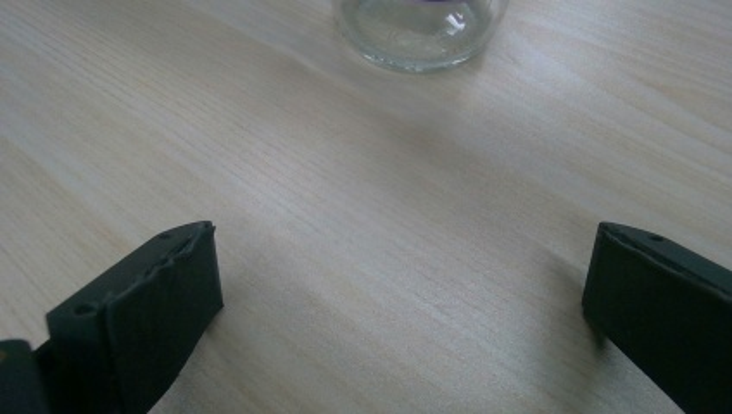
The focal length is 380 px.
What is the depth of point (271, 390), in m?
0.089
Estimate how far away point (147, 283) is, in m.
0.060
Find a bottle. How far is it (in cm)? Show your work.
Location: (413, 35)
Edge pixels: (344, 36), (491, 36)
Apparent span = 491 − 344 = 147 px
Physical span ≈ 5.6 cm
Distance = focal length × physical span ÷ apparent span = 380 × 5.6 ÷ 147 = 14.5 cm
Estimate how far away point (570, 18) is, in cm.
14.9
